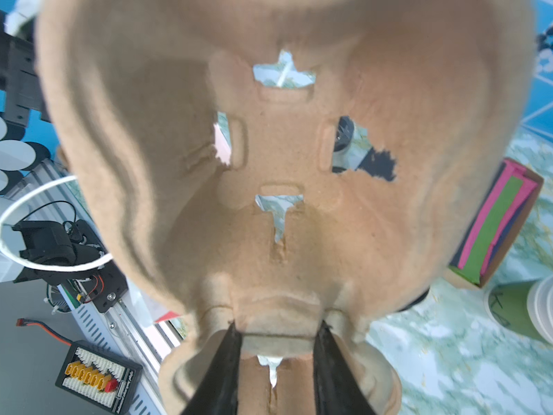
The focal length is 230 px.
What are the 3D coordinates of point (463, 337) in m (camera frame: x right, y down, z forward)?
(0.298, 0.195, 0.379)

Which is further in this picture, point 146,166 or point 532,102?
point 532,102

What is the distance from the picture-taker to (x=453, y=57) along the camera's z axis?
4.9 cm

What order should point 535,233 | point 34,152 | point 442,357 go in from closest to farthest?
point 442,357 < point 535,233 < point 34,152

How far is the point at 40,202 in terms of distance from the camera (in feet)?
1.80

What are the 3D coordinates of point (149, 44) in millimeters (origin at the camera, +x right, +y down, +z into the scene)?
(-28, -34, 50)

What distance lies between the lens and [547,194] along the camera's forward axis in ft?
1.37

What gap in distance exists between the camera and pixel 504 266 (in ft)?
1.30

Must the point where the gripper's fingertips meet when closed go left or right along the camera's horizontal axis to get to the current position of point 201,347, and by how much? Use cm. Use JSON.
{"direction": "left", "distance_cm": 2.4}

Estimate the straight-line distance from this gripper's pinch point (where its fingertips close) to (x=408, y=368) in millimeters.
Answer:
400

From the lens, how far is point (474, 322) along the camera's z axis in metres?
0.38

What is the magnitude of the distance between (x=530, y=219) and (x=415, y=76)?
544 mm

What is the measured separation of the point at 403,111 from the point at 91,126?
76mm

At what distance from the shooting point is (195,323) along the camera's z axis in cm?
8.0

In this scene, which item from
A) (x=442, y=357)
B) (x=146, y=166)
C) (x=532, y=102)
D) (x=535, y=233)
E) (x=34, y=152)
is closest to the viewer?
(x=146, y=166)

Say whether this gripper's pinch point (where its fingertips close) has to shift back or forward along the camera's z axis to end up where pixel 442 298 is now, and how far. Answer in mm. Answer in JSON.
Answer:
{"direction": "forward", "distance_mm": 300}

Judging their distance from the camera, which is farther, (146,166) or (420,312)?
(420,312)

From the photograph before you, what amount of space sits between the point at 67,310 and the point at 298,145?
0.61 m

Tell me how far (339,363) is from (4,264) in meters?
0.48

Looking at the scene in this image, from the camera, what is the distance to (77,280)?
47.5 cm

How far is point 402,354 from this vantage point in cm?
38.3

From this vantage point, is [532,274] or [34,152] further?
[34,152]

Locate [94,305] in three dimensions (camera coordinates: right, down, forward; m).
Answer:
(-0.366, 0.184, 0.465)

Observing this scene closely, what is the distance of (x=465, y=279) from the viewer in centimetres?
35.2

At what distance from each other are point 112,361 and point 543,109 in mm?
902

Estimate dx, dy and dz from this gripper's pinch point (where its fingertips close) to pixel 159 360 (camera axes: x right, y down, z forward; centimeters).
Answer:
(-21.0, 21.3, 32.9)
